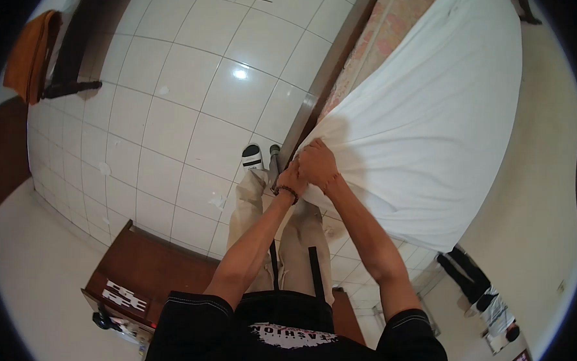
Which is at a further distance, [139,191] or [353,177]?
[139,191]

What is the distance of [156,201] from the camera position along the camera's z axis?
1.075m

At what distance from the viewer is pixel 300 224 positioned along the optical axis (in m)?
0.723

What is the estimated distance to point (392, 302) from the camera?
0.250m

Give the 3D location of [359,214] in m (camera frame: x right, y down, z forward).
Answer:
(0.136, 0.066, 0.364)

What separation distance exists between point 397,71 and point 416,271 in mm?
2221

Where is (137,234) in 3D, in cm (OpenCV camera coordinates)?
(-110.6, 38.8, 112.1)

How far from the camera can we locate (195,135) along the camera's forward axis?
934 mm

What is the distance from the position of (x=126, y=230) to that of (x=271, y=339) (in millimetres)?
1457

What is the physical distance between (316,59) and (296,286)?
2.895 feet

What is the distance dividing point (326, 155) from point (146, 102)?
98.9 cm

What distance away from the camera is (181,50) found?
29.33 inches

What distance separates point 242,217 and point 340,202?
0.318m

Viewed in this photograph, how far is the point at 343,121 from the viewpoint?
459 millimetres

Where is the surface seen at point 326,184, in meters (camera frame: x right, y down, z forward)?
(0.078, 0.009, 0.412)

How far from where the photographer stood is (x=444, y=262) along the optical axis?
1.749 meters

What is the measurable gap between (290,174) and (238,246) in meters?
0.240

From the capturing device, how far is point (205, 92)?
85.1 cm

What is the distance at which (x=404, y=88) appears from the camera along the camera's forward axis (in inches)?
17.19
